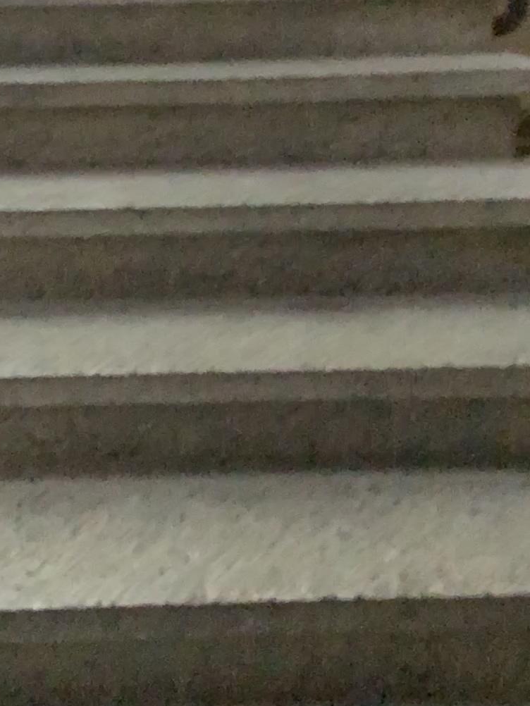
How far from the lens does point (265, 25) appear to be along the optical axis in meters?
2.17

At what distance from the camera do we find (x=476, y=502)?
145 cm

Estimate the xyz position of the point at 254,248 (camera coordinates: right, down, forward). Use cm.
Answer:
(-2, -16, 172)

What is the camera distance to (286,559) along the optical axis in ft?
4.30

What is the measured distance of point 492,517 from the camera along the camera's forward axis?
1.41 metres

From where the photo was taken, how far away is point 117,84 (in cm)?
196

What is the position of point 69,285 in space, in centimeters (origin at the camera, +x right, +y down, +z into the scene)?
(-31, -11, 173)

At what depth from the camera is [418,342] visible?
1558 mm

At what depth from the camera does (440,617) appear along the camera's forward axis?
4.15ft

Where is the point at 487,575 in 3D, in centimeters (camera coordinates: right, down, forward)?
(25, 25, 129)

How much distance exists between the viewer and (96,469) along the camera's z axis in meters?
1.51

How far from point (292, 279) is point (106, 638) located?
690mm

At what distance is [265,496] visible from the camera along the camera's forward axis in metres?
1.46
